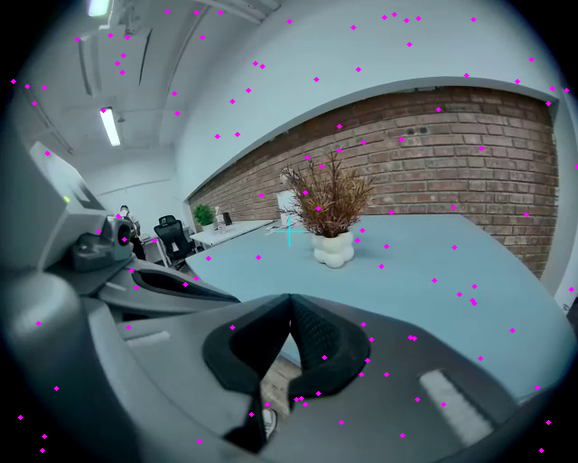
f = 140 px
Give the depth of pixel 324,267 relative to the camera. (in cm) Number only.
33.0
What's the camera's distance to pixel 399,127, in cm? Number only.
47.9
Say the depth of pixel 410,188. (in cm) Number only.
54.4
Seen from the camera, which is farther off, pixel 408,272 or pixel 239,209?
pixel 239,209
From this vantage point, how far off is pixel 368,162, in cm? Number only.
64.0
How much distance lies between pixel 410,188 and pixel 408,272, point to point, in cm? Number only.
57.0
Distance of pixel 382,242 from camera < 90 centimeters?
Yes.
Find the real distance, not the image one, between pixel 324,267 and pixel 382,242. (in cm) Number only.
20.9
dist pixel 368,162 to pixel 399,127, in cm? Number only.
25.3
